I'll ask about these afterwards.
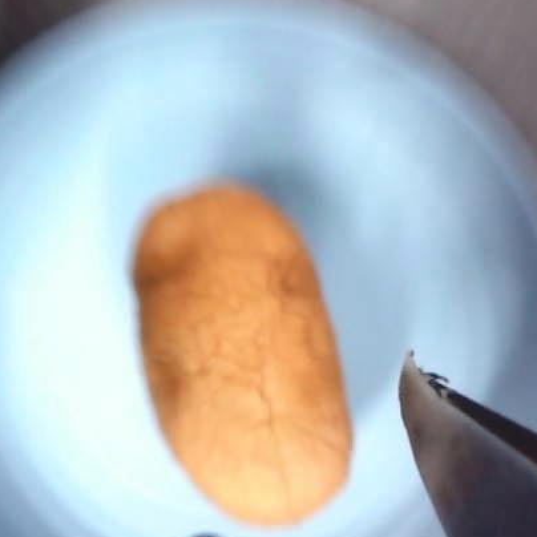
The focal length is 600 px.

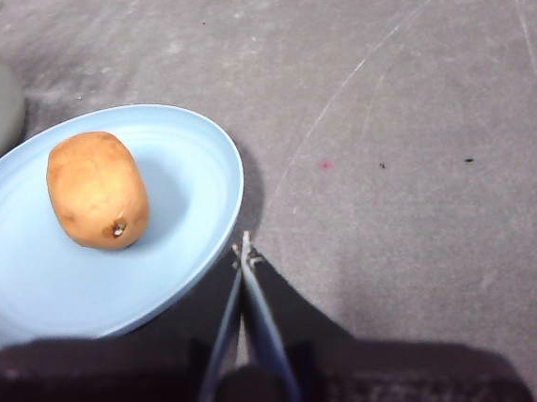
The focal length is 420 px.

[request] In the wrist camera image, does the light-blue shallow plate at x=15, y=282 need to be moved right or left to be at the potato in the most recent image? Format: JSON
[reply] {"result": "right"}
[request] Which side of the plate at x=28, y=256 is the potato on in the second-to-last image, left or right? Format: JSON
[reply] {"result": "right"}
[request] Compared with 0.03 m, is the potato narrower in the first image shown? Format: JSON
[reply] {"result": false}
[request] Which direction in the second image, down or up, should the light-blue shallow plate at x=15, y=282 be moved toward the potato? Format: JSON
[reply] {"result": "up"}
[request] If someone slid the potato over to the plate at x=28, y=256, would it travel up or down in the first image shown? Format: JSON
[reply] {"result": "up"}
